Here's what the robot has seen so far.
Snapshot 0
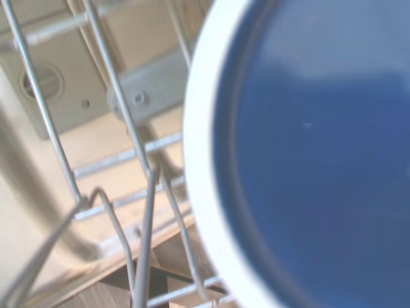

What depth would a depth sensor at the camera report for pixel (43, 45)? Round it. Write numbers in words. Thirty-six centimetres
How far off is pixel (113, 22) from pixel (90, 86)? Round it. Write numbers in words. Seven centimetres
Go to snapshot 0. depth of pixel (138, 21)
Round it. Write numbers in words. Forty centimetres
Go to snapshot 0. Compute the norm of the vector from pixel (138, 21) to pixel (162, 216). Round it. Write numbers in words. Twenty-two centimetres
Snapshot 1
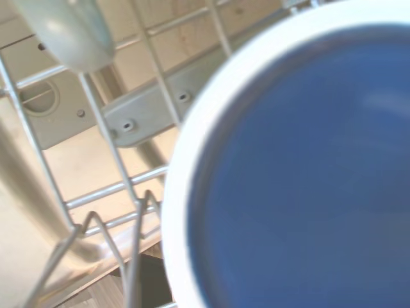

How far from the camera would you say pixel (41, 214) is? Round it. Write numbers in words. Forty centimetres
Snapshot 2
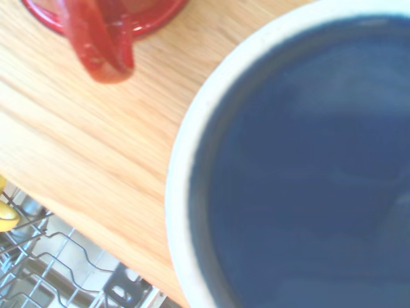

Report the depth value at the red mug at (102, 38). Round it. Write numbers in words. Twelve centimetres
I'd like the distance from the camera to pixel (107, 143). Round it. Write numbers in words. Seventeen centimetres
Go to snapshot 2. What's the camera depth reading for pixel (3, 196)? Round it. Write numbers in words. Forty-nine centimetres
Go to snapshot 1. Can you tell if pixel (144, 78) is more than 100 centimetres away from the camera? No
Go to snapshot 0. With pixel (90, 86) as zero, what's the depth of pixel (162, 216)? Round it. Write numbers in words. Seven centimetres
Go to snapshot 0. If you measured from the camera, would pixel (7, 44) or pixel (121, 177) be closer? Pixel (7, 44)
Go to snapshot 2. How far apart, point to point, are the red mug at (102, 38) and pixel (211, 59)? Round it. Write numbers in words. Six centimetres
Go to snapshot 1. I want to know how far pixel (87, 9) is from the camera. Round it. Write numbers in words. Eleven centimetres
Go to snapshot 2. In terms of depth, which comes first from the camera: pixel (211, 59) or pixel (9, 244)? Pixel (211, 59)
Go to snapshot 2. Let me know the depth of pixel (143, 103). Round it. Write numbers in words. Seventeen centimetres
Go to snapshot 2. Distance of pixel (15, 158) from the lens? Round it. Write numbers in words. Eighteen centimetres
